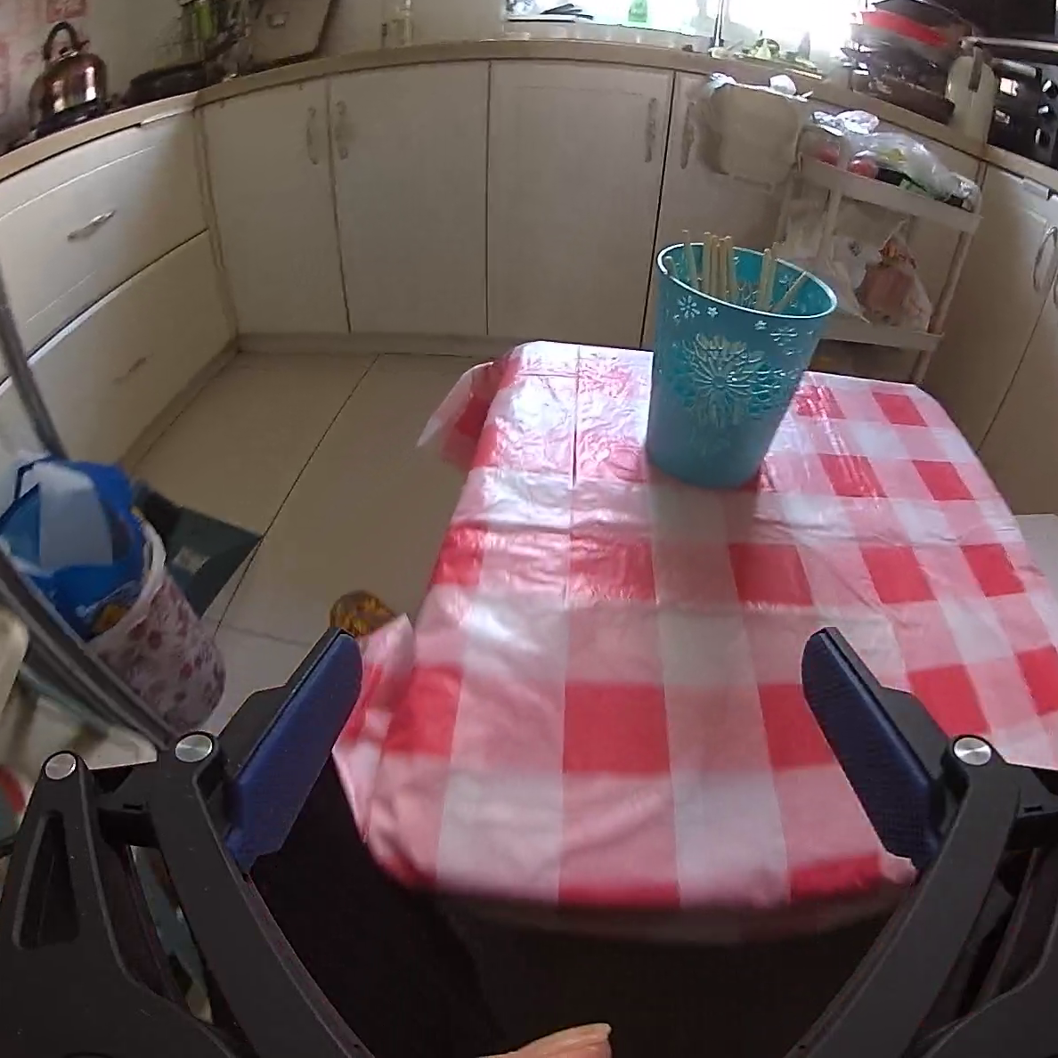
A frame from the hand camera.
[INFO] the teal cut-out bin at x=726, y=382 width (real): 0.108 metres
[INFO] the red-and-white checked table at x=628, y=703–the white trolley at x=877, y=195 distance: 0.905 metres
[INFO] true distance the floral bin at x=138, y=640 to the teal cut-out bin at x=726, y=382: 0.682 metres
